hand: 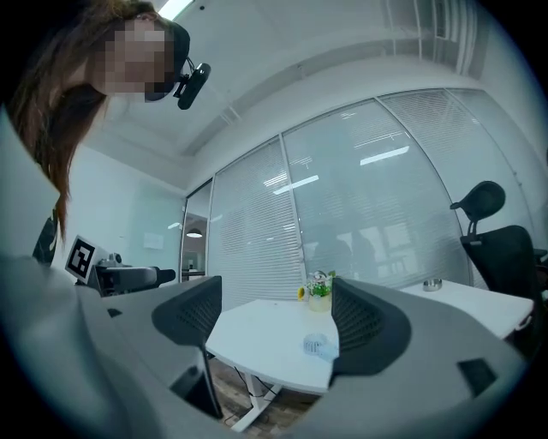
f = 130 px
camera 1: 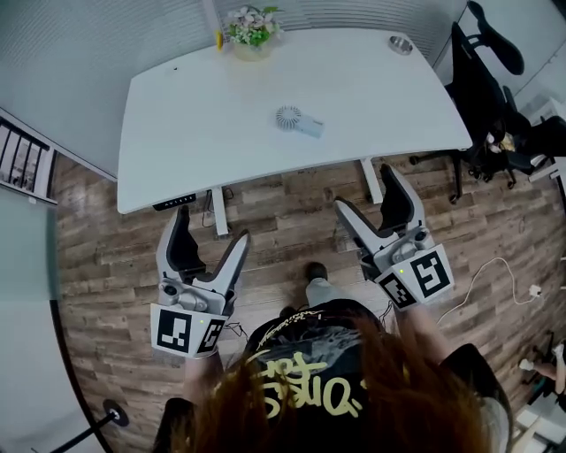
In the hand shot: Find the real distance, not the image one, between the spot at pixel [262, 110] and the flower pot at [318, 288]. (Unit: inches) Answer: 88.2 inches.
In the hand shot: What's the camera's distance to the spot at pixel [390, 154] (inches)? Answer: 27.1 inches.
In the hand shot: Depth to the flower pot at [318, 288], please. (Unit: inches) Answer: 21.2 inches.
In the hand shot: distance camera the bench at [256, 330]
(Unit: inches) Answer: 16.4 inches.
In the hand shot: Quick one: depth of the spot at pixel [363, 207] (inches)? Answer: 28.6 inches.
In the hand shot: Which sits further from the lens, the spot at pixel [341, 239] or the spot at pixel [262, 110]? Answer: The spot at pixel [262, 110].
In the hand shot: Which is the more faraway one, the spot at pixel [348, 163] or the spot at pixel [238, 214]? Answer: The spot at pixel [238, 214].
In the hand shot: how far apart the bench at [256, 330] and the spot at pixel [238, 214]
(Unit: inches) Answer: 39.9 inches.
